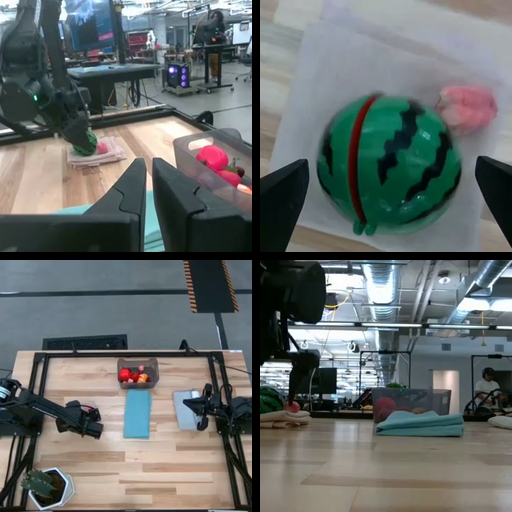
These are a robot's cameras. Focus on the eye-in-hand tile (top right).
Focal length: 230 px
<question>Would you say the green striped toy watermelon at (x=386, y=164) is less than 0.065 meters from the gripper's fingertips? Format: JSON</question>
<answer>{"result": true}</answer>
